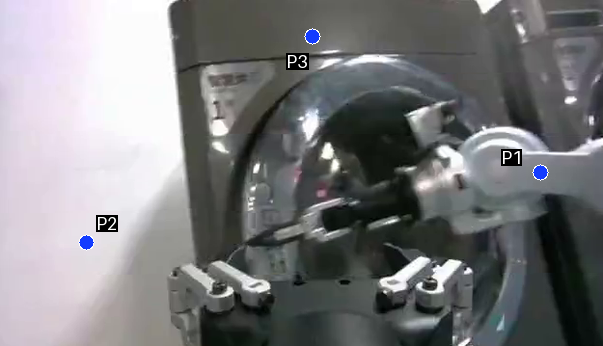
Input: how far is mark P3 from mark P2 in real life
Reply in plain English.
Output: Going straight from mark P2 to mark P3 covers 44.2 inches.
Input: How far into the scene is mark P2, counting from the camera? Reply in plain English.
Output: The camera sees mark P2 at a depth of 45.8 inches.
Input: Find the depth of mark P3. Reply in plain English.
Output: Looking through the camera, mark P3 is about 23.3 inches away.
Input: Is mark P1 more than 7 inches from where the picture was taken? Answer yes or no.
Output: Yes.
